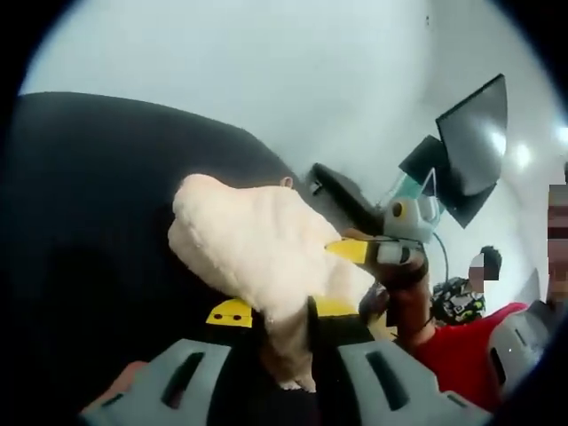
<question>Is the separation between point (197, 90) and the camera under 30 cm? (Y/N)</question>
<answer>N</answer>
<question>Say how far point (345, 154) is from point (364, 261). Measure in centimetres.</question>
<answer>128.4 cm</answer>
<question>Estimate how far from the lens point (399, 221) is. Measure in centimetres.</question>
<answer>24.6 cm</answer>
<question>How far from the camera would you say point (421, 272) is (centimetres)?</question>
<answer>22.5 cm</answer>
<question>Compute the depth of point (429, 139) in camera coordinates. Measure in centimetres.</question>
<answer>82.7 cm</answer>
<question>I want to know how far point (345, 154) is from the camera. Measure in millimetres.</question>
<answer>1329 mm</answer>
